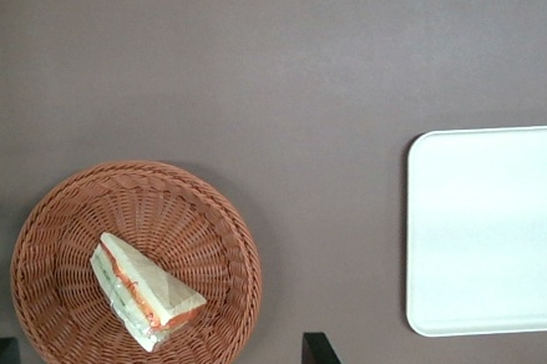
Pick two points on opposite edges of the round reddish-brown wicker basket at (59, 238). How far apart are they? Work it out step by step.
Actual span ~ 29.1 cm
Opposite edges: (11, 281), (261, 281)
Apparent span = 261 - 11 = 250 px
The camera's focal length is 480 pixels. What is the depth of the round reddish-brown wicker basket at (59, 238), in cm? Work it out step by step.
Depth = focal length * actual span / apparent span = 480 * 29.1 / 250 = 55.9 cm
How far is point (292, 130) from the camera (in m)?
0.594
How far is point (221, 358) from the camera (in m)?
0.578
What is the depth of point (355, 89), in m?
0.587
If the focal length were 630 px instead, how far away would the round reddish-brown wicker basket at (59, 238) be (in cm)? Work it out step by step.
Depth = focal length * actual span / apparent span = 630 * 29.1 / 250 = 73.3 cm
